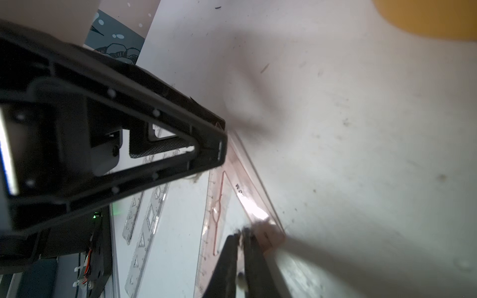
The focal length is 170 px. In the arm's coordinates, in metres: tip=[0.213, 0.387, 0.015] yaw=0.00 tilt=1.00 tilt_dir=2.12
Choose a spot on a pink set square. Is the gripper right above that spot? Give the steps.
Pink set square: at (240, 190)
Where the gripper would land: (249, 240)
Offset right in the picture ~ -0.007 m
Offset up in the picture ~ 0.028 m
Picture right, in the arm's axes = (cos(yaw), sin(yaw)) = (cos(0.00), sin(0.00)) = (1.000, 0.000)
Picture up, in the arm's axes = (-sin(yaw), cos(yaw)) = (0.000, 1.000)
Move = offset right * picture right + offset up * picture up = -0.007 * (1.000, 0.000) + 0.028 * (0.000, 1.000) = (-0.007, 0.028) m
Target = tip + move = (0.213, 0.387) + (-0.007, 0.028) = (0.206, 0.415) m
Length of the move = sqrt((-0.007)**2 + 0.028**2) = 0.029 m
Lined up (within 0.02 m)? 0.029 >= 0.02, so no
